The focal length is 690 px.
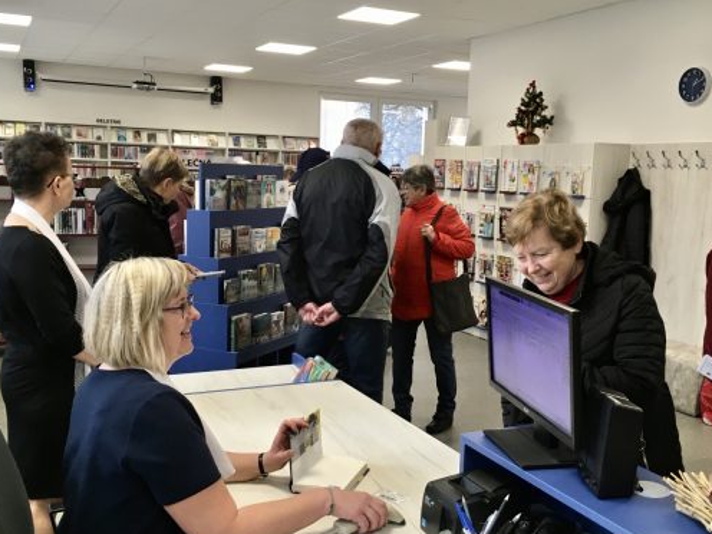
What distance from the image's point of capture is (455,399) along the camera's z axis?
4858 mm

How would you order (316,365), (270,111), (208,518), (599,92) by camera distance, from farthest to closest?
(270,111) > (599,92) > (316,365) > (208,518)

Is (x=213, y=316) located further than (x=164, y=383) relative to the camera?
Yes

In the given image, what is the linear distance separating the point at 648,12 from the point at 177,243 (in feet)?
13.6

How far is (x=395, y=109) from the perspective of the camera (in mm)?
13479

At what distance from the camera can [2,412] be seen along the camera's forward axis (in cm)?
449

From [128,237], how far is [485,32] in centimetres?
520

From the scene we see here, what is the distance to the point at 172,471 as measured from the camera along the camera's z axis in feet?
4.32

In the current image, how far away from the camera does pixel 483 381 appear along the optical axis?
544 centimetres

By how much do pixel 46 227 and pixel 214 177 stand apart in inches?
63.2

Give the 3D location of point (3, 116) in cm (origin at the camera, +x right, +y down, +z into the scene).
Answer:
(-530, -225, 1060)

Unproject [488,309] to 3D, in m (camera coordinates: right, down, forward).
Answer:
(0.33, 0.11, 1.72)

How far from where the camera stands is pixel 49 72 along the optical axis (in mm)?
10753

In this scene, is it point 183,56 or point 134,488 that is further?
point 183,56

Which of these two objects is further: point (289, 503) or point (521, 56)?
point (521, 56)

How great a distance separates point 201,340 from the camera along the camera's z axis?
3892 millimetres

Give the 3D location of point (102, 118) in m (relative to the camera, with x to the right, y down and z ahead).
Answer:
(-4.02, -2.36, 11.16)

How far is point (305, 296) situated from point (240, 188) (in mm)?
963

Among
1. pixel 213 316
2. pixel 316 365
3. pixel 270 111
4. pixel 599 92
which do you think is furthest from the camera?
pixel 270 111

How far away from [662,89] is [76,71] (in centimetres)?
883

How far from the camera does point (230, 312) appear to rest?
3.82 meters

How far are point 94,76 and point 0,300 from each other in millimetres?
9750

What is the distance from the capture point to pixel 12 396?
2300 millimetres
